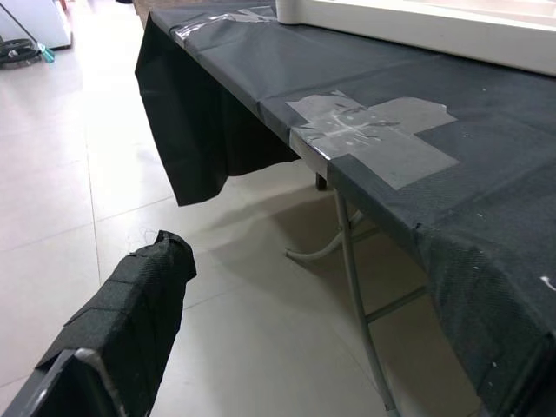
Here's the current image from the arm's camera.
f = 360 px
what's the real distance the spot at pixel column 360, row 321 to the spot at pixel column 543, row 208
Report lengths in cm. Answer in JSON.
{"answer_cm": 63.0}
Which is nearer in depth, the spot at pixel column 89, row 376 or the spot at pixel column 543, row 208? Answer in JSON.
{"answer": "spot at pixel column 89, row 376"}
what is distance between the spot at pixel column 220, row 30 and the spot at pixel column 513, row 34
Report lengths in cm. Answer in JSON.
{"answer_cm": 40.1}
